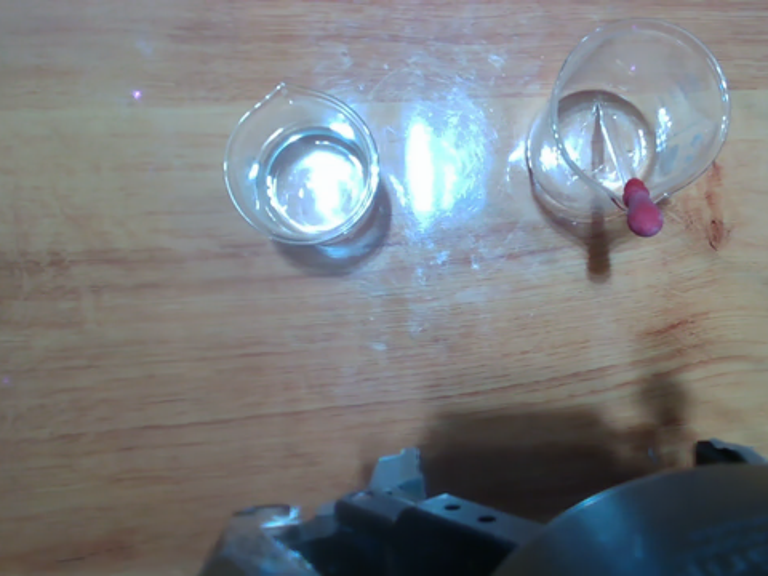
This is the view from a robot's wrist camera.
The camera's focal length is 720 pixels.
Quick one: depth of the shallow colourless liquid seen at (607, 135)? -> 42.1 cm
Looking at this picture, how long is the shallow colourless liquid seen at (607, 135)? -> 6.6 cm
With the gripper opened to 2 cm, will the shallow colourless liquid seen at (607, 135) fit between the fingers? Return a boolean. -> false
